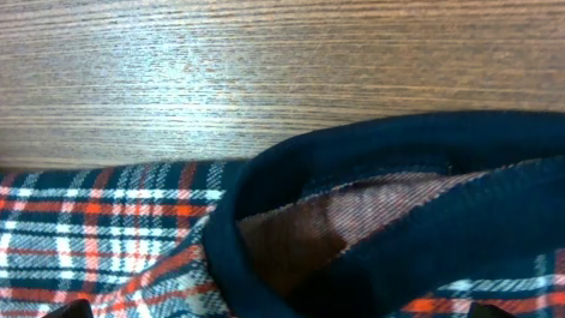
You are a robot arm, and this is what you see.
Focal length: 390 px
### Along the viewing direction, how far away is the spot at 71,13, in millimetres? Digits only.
169

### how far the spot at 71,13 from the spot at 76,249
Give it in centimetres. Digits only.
10.3

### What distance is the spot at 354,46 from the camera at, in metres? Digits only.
0.136

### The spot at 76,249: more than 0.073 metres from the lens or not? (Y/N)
Y

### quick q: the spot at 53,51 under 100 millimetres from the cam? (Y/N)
N

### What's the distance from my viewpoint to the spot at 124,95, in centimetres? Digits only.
16.7

